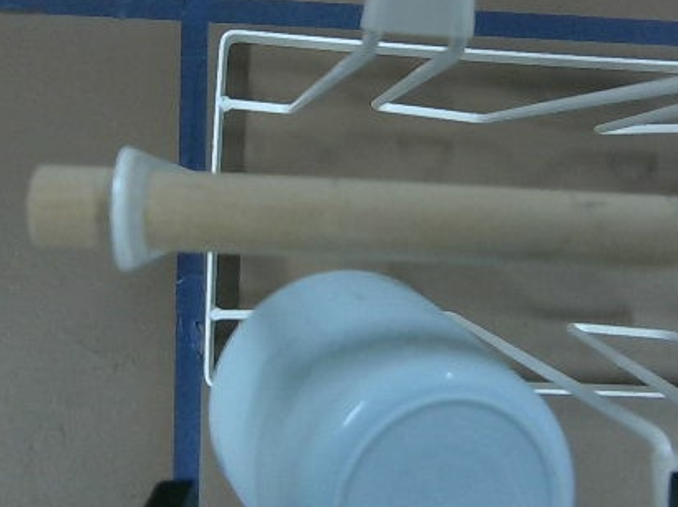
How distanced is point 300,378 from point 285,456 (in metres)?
0.02

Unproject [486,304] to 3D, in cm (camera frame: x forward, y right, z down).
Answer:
(30.1, 5.8, 2.0)

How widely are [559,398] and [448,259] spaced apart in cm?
19.8

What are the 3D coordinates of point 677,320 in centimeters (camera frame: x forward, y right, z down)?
(30.6, 13.7, 2.7)

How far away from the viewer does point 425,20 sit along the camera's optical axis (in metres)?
0.14

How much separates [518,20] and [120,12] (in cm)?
15.4

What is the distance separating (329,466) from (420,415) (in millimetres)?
19

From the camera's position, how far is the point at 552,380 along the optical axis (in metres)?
0.30

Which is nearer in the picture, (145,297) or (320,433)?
(320,433)

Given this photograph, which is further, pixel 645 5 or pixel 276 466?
pixel 645 5

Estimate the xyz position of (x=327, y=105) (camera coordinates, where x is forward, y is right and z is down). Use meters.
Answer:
(0.294, -0.004, -0.057)

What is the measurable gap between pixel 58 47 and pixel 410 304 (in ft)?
0.58

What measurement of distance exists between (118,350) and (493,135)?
16.6 cm

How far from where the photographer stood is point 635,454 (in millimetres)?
308

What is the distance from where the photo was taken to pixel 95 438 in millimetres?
297

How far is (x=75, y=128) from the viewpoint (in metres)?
0.29

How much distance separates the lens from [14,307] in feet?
0.96

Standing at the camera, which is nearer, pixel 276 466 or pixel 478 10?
pixel 276 466

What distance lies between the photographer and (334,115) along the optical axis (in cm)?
29.4

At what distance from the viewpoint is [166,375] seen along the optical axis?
297mm

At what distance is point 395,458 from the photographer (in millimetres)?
144
